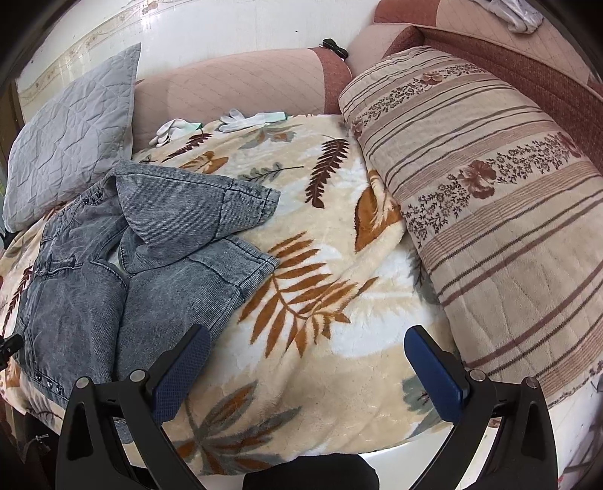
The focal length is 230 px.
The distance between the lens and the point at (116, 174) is 7.9 inches.
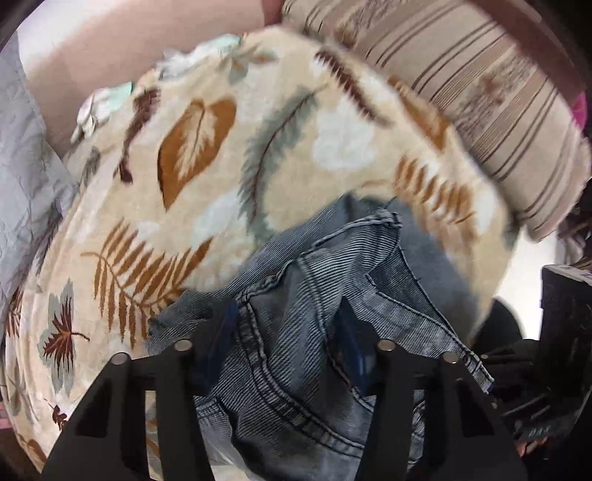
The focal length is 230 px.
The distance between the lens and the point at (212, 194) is 9.1 inches.
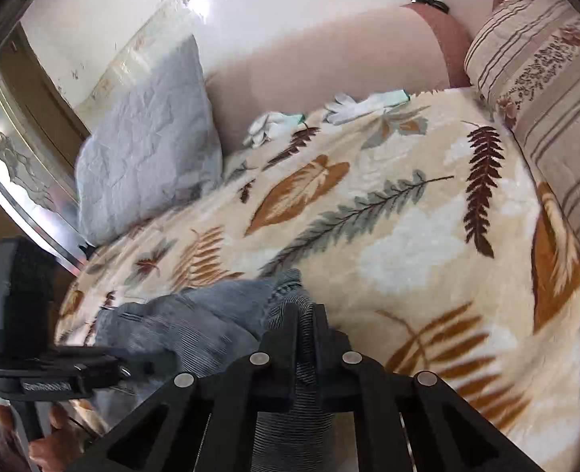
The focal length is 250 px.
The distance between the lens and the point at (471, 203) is 8.4 inches.
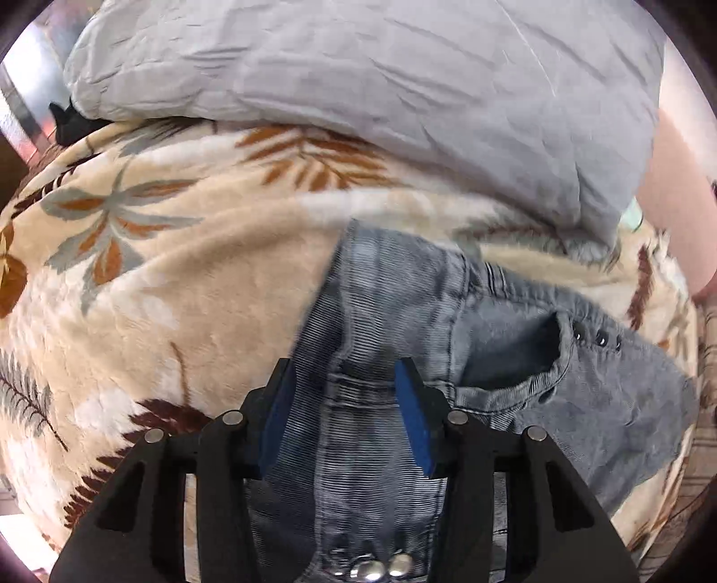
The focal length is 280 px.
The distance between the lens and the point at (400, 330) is 4.4 inches.
